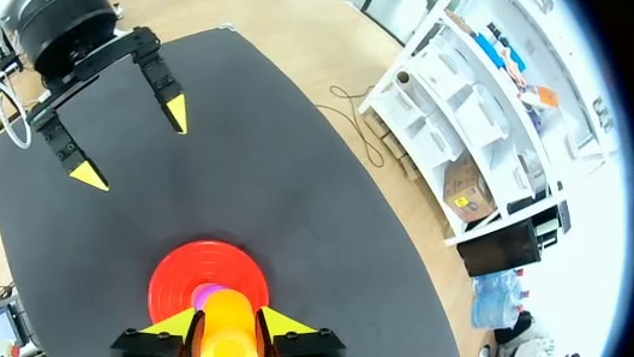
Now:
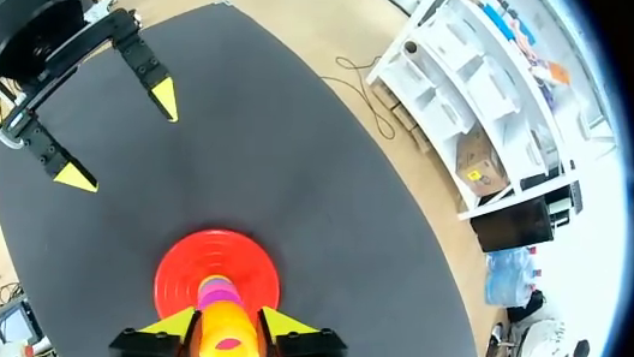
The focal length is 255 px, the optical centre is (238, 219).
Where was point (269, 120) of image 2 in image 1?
[265, 142]
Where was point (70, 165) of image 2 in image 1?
[86, 163]
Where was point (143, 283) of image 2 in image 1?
[138, 288]
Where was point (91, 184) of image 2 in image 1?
[104, 184]
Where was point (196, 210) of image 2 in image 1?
[192, 222]
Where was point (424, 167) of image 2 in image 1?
[412, 194]
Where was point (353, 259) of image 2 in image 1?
[339, 274]
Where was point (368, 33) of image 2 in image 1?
[362, 62]
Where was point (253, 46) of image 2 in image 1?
[254, 72]
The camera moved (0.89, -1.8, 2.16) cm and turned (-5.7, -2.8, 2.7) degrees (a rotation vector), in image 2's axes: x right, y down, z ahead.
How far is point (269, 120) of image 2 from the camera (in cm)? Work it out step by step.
In image 1: (265, 142)
Lens distortion: small
Without the rotation = (265, 142) rotated by (5.7, 2.8, -2.7) degrees = (274, 111)
Parallax in y = 111 − 120 = -9 px, too small to triangulate
Depth by eye ≈ 39.2 cm
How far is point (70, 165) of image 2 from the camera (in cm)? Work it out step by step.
In image 1: (86, 163)
Lens distortion: too large to triangulate
Depth by eye ≈ 16.4 cm
